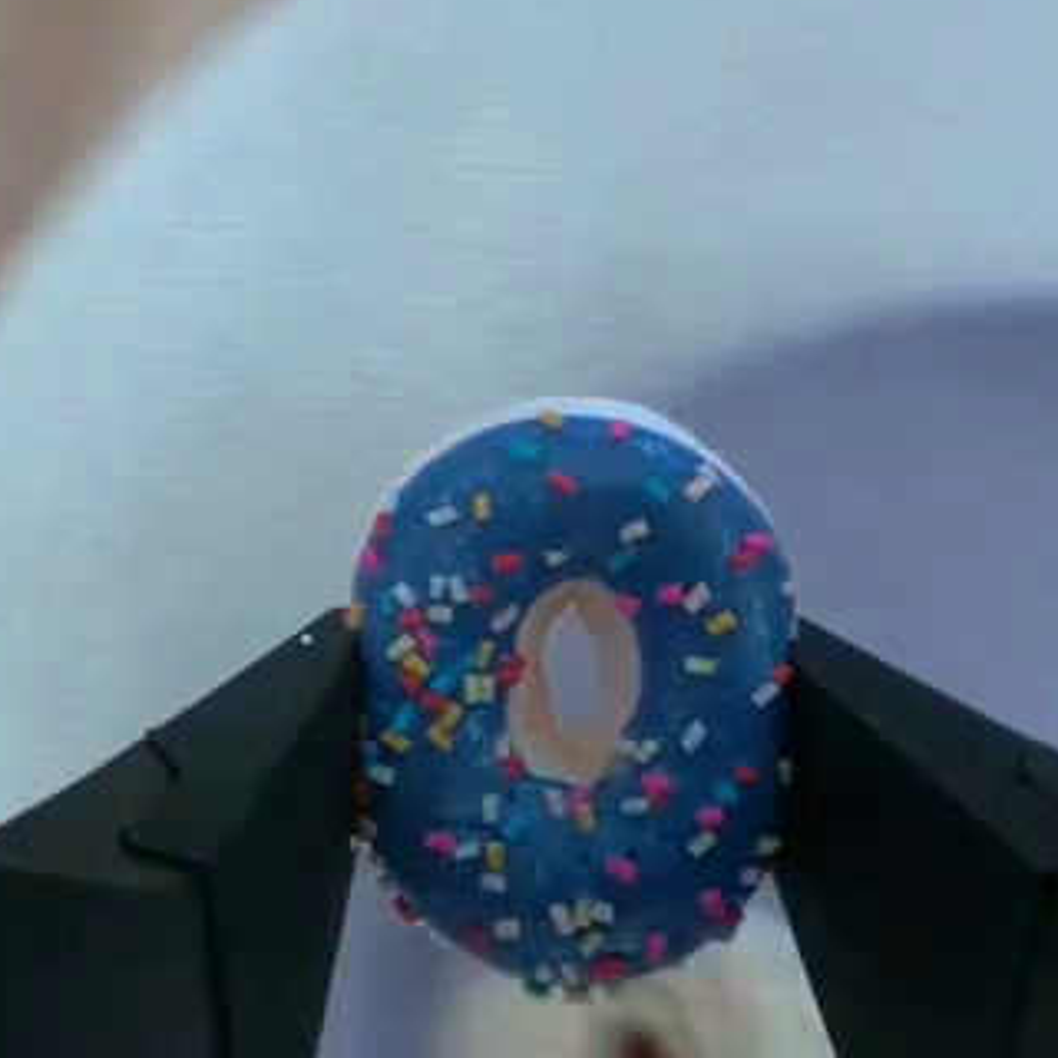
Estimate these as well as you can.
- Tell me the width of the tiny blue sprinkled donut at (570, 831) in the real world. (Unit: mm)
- 36 millimeters
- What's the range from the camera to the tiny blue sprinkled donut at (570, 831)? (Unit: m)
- 0.089 meters
